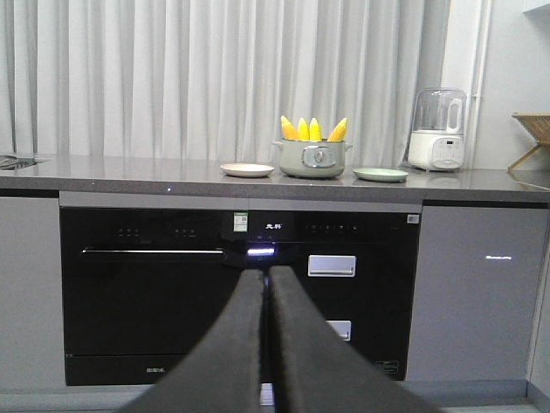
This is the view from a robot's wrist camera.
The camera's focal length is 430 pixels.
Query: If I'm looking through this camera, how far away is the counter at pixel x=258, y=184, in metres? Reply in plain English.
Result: 1.39 m or so.
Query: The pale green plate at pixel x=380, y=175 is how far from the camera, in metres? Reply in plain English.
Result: I'd say 1.52 m.
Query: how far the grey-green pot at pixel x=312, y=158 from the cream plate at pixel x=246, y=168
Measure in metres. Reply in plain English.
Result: roughly 0.28 m
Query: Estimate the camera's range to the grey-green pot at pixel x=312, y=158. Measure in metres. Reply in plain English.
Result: 1.48 m or so.
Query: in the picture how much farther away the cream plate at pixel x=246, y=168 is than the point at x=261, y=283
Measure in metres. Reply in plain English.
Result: It's 1.52 m farther away.
